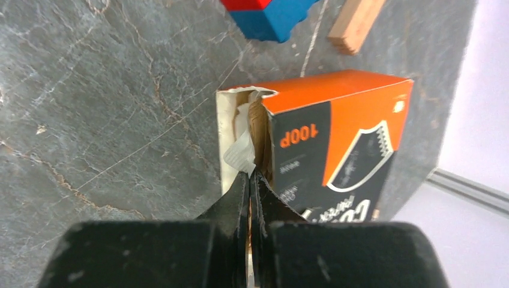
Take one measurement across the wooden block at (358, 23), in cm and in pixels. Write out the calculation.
Physical size ≈ 2.7 cm
Endpoints: (339, 13), (370, 29)
Size in the image = √((370 - 339)² + (29 - 13)²) = 35 px
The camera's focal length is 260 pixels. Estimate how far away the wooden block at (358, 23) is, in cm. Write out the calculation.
Depth = focal length · physical size / size in the image = 260 · 2.7 / 35 = 20.1 cm
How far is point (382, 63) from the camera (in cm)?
25.6
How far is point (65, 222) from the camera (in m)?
0.130
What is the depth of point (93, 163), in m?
0.128
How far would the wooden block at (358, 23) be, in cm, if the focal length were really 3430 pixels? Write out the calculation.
Depth = focal length · physical size / size in the image = 3430 · 2.7 / 35 = 264.6 cm
